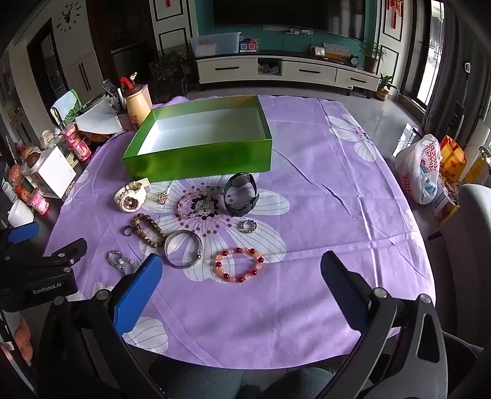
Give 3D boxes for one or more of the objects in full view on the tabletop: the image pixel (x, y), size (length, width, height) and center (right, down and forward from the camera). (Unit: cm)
- black smart band: [239, 179]; [6.5, 5.7, 2.8]; [-0.6, -0.7, 29.9] cm

